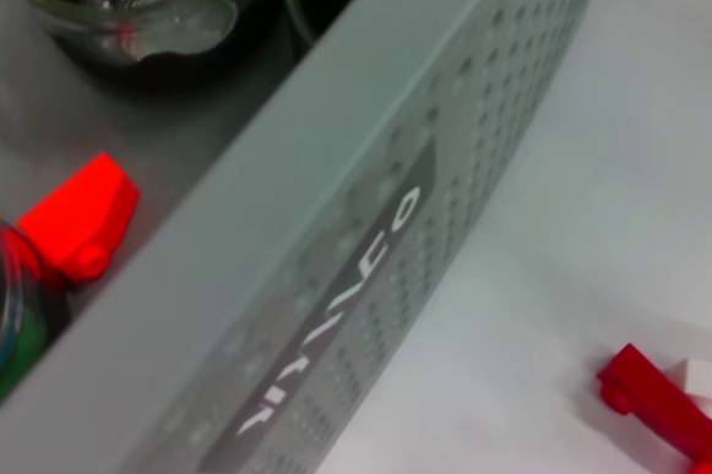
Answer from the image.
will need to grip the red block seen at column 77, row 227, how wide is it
3.3 cm

